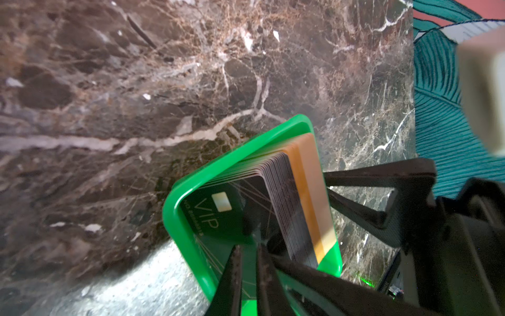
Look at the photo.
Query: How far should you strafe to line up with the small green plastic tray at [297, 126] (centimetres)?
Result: right 3.1
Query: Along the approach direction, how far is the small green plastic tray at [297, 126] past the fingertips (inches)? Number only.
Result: 1.6
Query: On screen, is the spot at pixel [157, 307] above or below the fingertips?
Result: below
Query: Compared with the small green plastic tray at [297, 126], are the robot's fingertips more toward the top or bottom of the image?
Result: bottom
